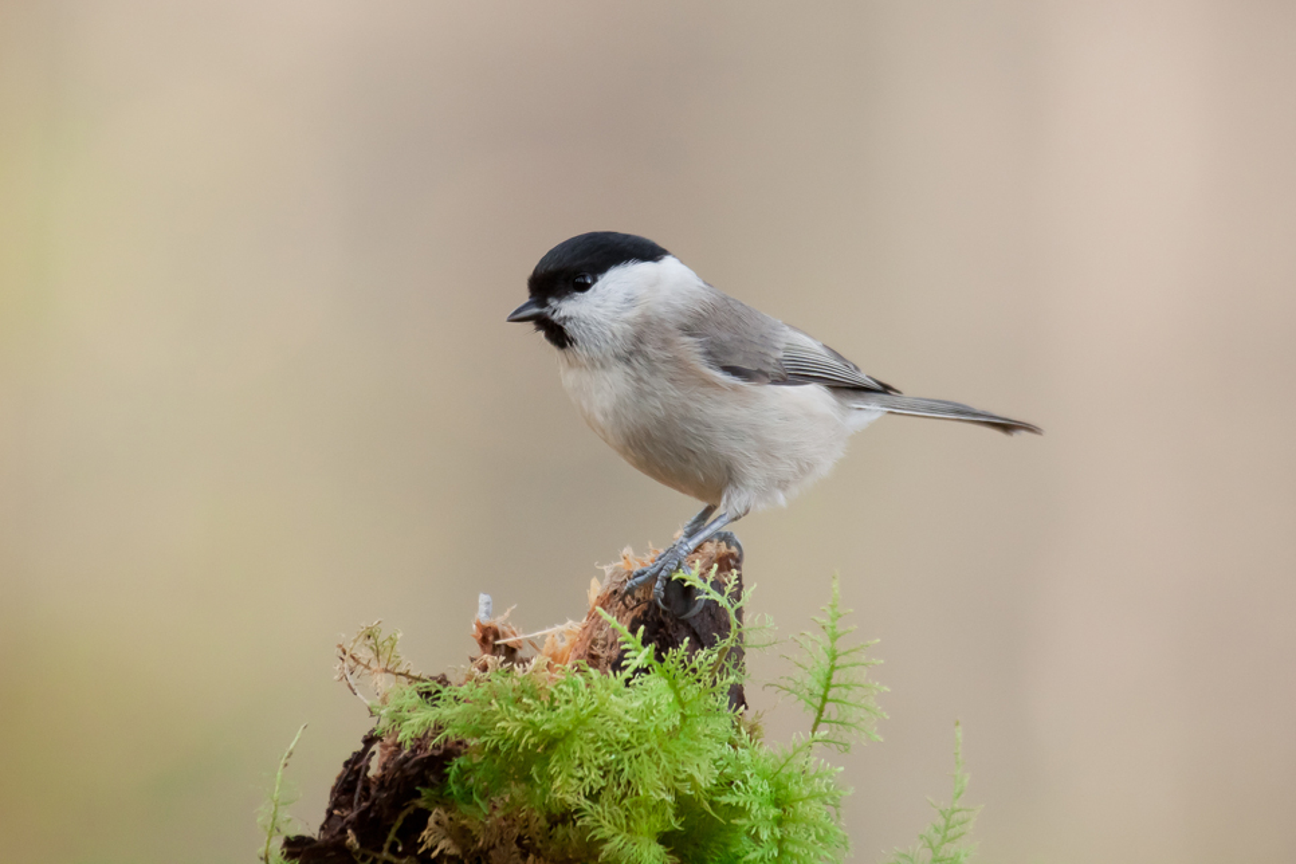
Lengthwise, the small bird located at (x=705, y=384) comes in at around 11.3 centimeters.
The distance from the camera to the small bird located at (x=705, y=384) is 27.5 centimeters.
